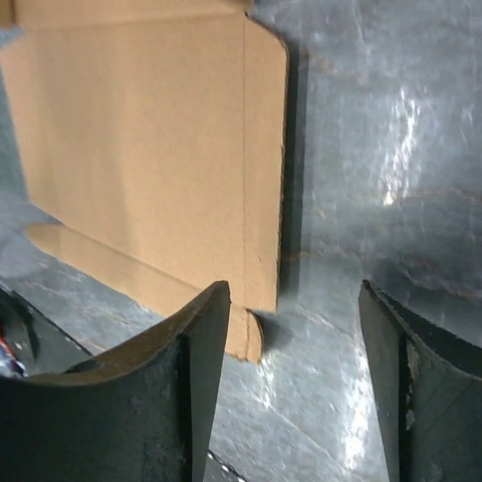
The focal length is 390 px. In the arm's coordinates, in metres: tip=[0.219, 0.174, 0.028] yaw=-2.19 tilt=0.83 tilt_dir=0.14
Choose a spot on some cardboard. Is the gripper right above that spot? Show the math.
Cardboard: at (148, 102)
Going straight down, the gripper lands at: (321, 274)
Error right in the image ~ -0.102 m
Error up in the image ~ 0.069 m
Image right, in the arm's axes = (cos(yaw), sin(yaw)) = (cos(-2.19), sin(-2.19)) = (-0.580, -0.814)
Image up, in the arm's axes = (-sin(yaw), cos(yaw)) = (0.814, -0.580)
Move = error right * image right + error up * image up = -0.102 * (-0.580, -0.814) + 0.069 * (0.814, -0.580) = (0.115, 0.043) m
Target = tip + move = (0.219, 0.174) + (0.115, 0.043) = (0.334, 0.217) m
Length of the move = sqrt(0.115**2 + 0.043**2) = 0.123 m
Lined up (within 0.02 m)? 0.123 >= 0.02, so no
